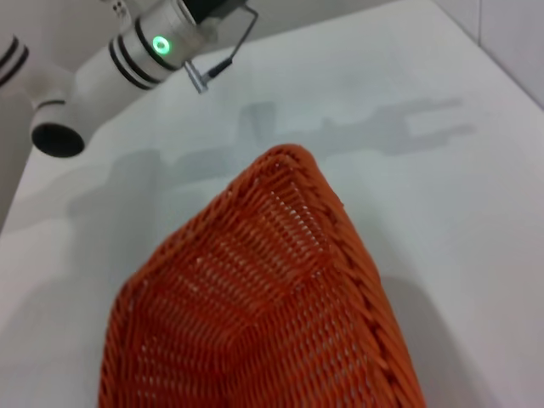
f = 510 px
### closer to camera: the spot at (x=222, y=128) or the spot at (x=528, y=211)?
the spot at (x=528, y=211)

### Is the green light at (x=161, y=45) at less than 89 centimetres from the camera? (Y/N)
Y

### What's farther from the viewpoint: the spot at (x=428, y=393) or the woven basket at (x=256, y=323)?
the woven basket at (x=256, y=323)

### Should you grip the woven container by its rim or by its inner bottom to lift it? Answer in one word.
Rim

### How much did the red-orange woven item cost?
Can't tell from the photo.

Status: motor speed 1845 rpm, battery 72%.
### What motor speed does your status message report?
The reported motor speed is 1845 rpm.

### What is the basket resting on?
The basket is on a white surface.

